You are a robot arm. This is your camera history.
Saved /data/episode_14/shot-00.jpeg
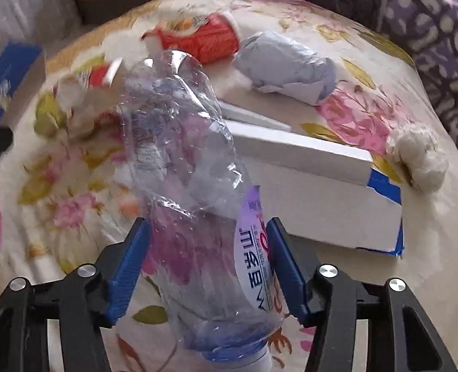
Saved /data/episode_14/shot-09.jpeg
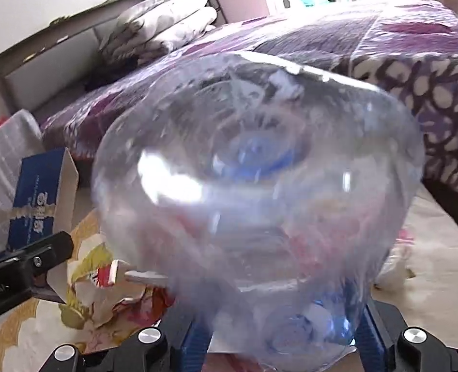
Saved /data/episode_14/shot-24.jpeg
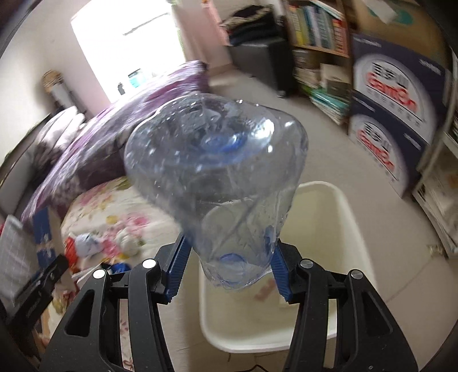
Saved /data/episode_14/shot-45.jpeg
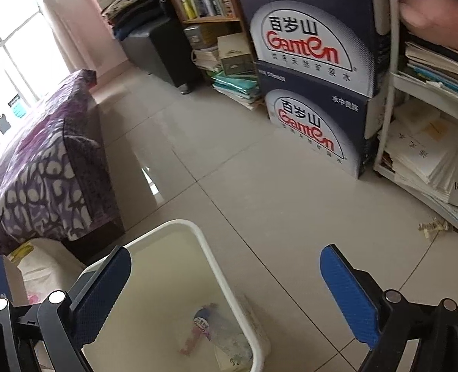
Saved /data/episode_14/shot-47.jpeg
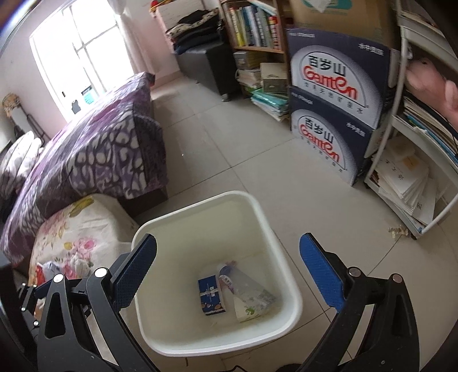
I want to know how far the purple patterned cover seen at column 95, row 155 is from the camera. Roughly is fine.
40 cm
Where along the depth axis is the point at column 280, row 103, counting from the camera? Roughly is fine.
67 cm
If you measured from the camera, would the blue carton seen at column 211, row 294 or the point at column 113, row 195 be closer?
the blue carton seen at column 211, row 294
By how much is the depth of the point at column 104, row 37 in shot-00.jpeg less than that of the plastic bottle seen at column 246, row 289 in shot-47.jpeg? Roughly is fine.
6 cm
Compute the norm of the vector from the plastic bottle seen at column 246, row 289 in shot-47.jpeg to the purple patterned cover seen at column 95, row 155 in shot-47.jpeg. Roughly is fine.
56 cm
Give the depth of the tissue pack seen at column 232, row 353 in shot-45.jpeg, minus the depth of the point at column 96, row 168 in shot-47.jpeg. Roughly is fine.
-6 cm
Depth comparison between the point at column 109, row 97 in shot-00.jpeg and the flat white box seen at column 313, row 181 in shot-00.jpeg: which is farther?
the point at column 109, row 97 in shot-00.jpeg
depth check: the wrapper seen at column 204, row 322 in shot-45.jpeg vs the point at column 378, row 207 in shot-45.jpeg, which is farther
the point at column 378, row 207 in shot-45.jpeg
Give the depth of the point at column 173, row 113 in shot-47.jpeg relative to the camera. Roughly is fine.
118 cm
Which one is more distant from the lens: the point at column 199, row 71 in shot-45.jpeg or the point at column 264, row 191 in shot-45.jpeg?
the point at column 199, row 71 in shot-45.jpeg
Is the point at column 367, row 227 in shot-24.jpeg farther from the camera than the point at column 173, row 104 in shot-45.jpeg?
no
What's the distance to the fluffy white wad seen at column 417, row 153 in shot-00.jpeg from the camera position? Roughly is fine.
15 cm
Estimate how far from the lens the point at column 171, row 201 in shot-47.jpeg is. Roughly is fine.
66 cm
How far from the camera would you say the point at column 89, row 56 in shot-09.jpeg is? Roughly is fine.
172 cm
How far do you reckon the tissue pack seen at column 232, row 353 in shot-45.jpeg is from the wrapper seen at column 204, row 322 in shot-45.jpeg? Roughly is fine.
8 cm
